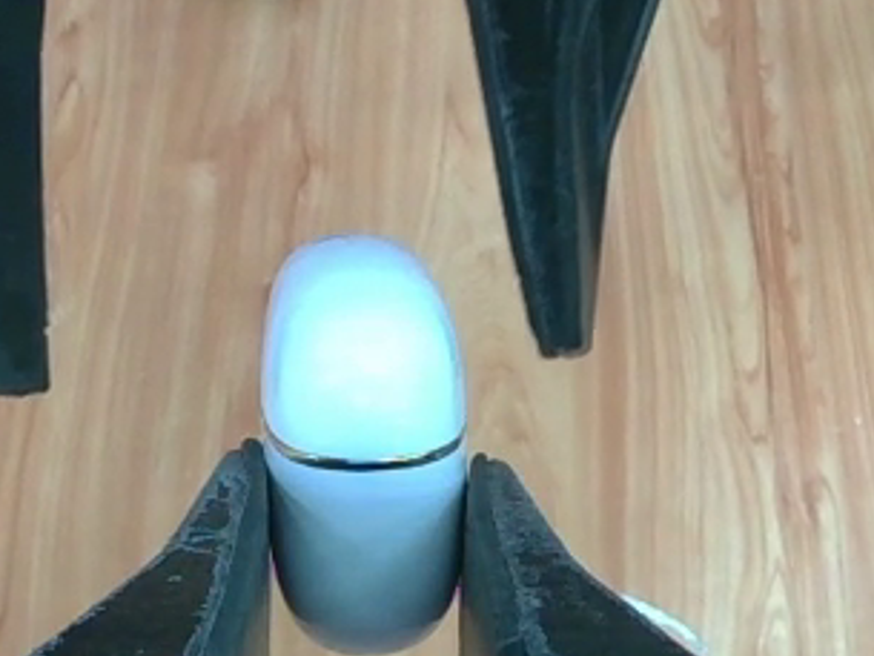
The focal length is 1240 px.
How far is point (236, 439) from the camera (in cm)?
47.8
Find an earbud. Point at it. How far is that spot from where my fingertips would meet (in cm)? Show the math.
Where the fingertips would meet: at (374, 484), depth: about 14.9 cm
Earbud: at (359, 333), depth: about 13.3 cm
Forward = object depth - fingertip depth = 13.3 - 14.9 = -1.6 cm
Right of the fingertips: about -0.1 cm
Down from the fingertips: about -1.8 cm
Straight-line distance = sqrt(forward^2 + right^2 + down^2) = sqrt((-1.6)^2 + (-0.1)^2 + (-1.8)^2) = 2.4 cm
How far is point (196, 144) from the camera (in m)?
0.545
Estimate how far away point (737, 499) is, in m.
0.433
